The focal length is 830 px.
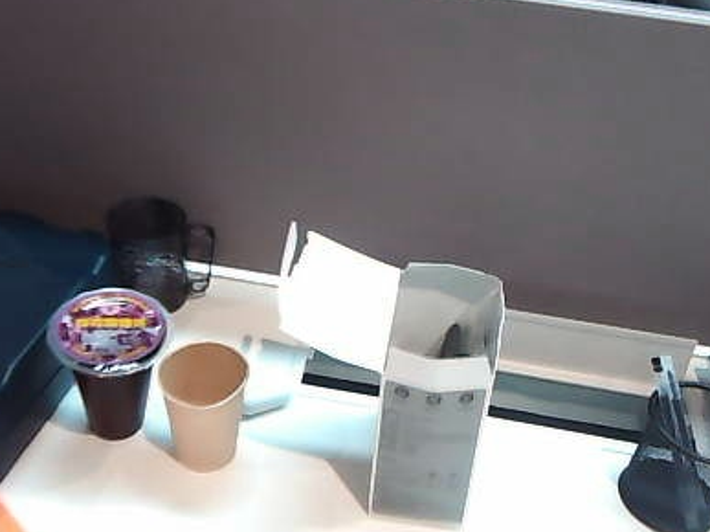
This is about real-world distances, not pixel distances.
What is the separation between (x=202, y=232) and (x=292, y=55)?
0.223 m

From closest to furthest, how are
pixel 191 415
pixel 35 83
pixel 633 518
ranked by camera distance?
pixel 191 415
pixel 633 518
pixel 35 83

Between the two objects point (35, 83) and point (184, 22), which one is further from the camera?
point (35, 83)

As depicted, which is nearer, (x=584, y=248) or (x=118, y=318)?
(x=118, y=318)

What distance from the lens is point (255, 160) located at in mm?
803

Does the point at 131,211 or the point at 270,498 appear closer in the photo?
the point at 270,498

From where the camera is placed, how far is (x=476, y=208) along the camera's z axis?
79.2 cm

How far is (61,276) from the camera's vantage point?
2.479ft

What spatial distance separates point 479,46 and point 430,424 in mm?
315

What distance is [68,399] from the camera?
0.755 meters

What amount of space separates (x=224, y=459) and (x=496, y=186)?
1.138 ft

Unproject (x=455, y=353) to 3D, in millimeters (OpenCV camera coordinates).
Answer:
(82, 71, 679)

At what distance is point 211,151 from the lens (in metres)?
0.806

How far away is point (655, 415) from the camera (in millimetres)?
674

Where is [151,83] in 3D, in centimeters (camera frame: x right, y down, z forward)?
(-18.8, -16.8, 77.4)

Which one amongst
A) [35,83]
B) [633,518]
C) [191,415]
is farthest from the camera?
[35,83]

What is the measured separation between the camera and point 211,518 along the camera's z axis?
66.4 cm

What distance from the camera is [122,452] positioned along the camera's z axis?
0.711 metres

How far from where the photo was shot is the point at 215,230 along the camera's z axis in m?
0.863

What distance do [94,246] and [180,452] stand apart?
0.227m

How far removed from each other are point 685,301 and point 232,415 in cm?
45.5

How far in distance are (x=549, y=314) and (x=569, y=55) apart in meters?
0.276

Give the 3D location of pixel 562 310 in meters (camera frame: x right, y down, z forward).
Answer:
(0.211, 0.046, 0.850)
